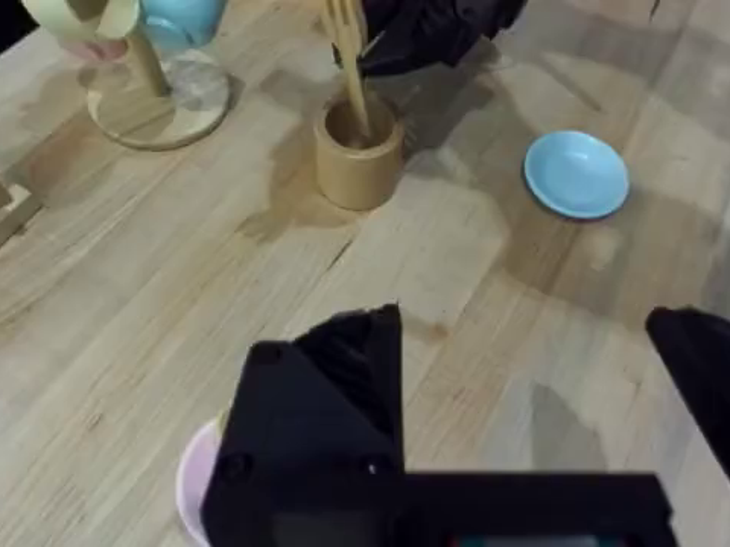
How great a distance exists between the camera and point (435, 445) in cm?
32.0

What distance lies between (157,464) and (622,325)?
0.30 m

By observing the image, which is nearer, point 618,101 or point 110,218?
point 110,218

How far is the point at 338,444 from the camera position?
146 millimetres

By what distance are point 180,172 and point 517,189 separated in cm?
24.5

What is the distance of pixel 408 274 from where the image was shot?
37.2cm

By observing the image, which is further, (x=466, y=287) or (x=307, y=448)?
(x=466, y=287)

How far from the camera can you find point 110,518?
299mm

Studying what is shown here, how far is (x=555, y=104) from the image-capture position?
1.470 feet

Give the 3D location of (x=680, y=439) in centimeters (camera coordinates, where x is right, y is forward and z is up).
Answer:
(19.3, 32.6, -10.2)

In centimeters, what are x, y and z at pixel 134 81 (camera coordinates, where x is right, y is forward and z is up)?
(-17.2, 42.9, 14.4)

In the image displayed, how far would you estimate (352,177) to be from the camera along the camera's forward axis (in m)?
0.36

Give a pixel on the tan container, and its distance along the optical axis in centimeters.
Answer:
(359, 152), 34.5 centimeters

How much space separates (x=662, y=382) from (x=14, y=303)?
40.6 cm

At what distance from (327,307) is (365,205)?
80 mm

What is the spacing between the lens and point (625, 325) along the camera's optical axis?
0.36 metres

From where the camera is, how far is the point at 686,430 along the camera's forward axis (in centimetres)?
32.8

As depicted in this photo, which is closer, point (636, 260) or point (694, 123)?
point (636, 260)
